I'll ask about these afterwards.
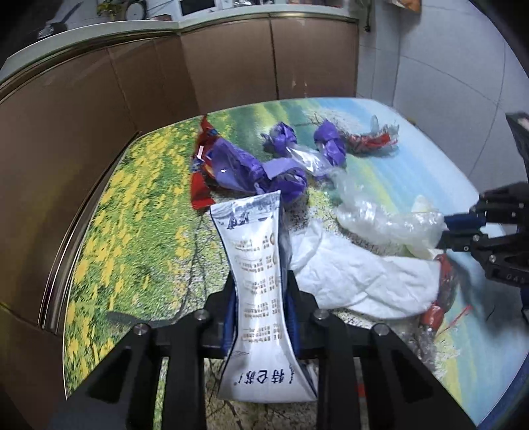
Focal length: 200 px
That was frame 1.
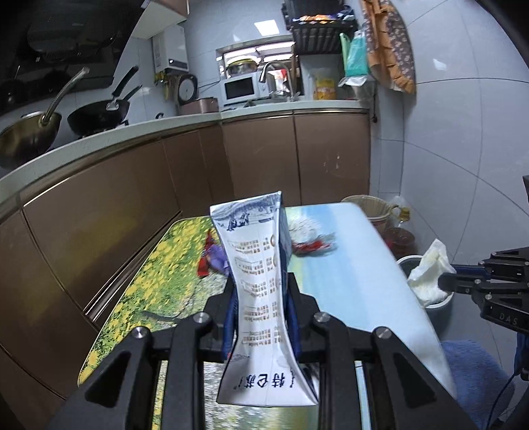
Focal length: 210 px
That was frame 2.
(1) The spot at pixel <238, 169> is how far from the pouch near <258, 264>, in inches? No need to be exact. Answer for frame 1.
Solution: 4
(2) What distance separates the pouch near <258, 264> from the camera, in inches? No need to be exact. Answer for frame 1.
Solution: 4
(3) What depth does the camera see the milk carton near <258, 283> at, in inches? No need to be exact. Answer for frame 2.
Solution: 4
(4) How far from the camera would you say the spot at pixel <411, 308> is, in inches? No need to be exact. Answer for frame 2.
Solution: 10
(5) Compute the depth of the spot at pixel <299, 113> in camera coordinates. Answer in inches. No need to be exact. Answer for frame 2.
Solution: 42
